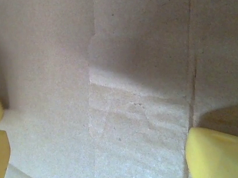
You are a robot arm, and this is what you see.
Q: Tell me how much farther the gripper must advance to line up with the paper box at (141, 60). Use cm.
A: 3.0 centimetres forward.
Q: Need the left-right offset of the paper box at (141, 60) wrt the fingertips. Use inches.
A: That's 0.8 inches right.
